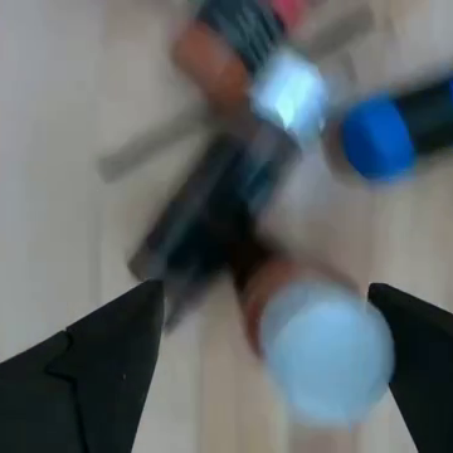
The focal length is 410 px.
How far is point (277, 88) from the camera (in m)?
0.139
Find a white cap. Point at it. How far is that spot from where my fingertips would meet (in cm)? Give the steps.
Where the fingertips would meet: pixel (267, 297), depth: about 10.9 cm
White cap: pixel (326, 340), depth: about 8.1 cm
Forward = object depth - fingertip depth = 8.1 - 10.9 = -2.8 cm
Right of the fingertips: about 0.9 cm
Down from the fingertips: about 0.4 cm
Total distance = sqrt(forward^2 + right^2 + down^2) = sqrt((-2.8)^2 + 0.9^2 + 0.4^2) = 3.0 cm
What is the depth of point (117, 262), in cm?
17.4
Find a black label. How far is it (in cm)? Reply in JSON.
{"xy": [246, 20], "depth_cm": 13.8}
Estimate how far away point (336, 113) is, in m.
0.174
